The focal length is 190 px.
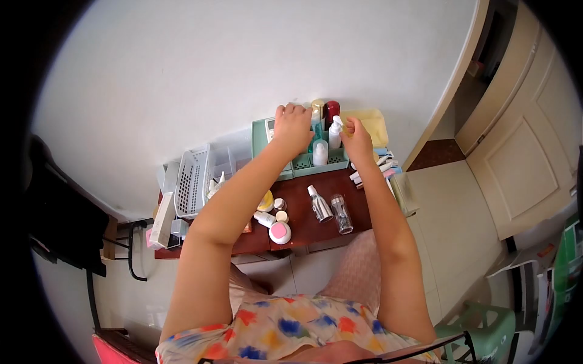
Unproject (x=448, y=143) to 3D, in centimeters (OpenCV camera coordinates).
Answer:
(124.1, -40.0, 127.9)

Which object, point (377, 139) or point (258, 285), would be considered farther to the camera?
point (258, 285)

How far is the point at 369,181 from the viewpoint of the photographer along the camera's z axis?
40.3 cm

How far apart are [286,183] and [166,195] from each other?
43.8 centimetres

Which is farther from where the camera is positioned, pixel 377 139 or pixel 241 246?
pixel 377 139

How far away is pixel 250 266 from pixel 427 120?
1.143 meters

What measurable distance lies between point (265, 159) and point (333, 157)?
34.5 centimetres

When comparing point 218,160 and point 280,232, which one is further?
point 218,160

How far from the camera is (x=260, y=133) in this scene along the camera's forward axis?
0.554 m

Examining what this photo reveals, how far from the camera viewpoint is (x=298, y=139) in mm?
365

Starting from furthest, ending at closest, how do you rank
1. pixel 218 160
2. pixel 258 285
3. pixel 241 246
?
pixel 258 285 > pixel 218 160 > pixel 241 246

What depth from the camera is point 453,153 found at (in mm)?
1223

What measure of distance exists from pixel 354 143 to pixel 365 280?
0.364m

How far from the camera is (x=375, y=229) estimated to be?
0.396 metres

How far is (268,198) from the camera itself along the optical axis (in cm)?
51.8

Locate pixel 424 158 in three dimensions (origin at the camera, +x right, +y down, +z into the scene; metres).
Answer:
(0.891, -0.228, 1.216)

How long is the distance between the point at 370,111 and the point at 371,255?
49.5 cm

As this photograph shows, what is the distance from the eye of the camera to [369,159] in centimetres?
41.4

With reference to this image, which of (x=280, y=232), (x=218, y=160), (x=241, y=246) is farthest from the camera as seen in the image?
(x=218, y=160)

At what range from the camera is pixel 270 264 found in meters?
0.937

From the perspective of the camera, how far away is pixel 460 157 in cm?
122.3

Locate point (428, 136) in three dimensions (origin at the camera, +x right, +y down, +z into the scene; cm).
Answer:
(60.0, -26.0, 76.8)

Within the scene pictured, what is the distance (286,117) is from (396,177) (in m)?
0.362
